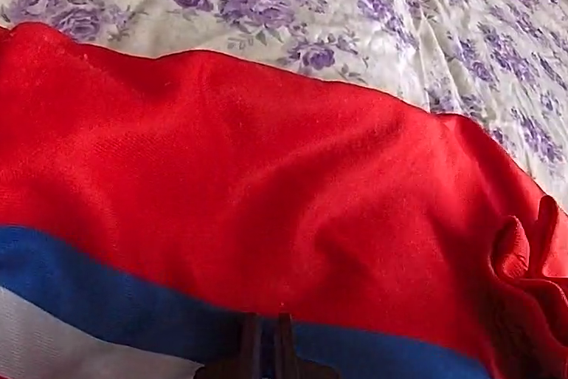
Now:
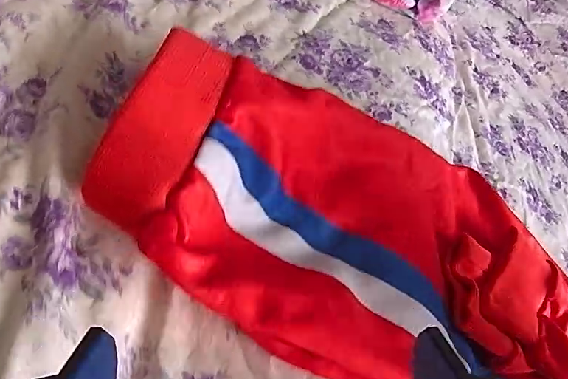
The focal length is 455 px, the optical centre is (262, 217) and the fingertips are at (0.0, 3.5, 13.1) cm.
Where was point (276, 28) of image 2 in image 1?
out of view
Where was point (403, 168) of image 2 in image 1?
[365, 147]
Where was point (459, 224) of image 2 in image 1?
[472, 206]
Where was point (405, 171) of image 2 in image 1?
[368, 153]
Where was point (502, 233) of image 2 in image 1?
[531, 204]
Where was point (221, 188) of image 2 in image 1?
out of view
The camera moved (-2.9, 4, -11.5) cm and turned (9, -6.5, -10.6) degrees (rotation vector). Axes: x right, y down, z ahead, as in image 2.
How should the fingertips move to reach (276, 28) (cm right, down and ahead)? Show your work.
In image 1: out of view, so can't triangulate
Estimated depth ≈ 31.7 cm
Right of the camera ≈ 1.1 cm
Down from the camera ≈ -14.0 cm
Offset = (right, down, depth) - fingertips = (1.1, -14.0, 31.7) - (0.0, 3.5, 13.1) = (1.1, -17.5, 18.6) cm
Would the fingertips close on that exact spot? no
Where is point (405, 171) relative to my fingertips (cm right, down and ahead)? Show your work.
In image 1: (368, 153)
Lens distortion: small
With the camera's turn undone = (368, 153) rotated by (-9, 6.5, 10.6) degrees = (427, 250)
Shift in y = 250 - 171 = 79 px
Pixels from centre = 250 - 217 = 33 px
Depth = (focal length * move down - pixels from centre * move ahead) / shift = (455 * 4 - 33 * (-11.5)) / 79 = (1820 - (-379.5)) / 79 = 2199.5 / 79 = 27.8 cm
Right of the camera ≈ 9.1 cm
Down from the camera ≈ -2.9 cm
Offset = (right, down, depth) - fingertips = (9.1, -2.9, 27.8) - (0.0, 3.5, 13.1) = (9.1, -6.4, 14.7) cm
Would the fingertips close on that exact spot? no
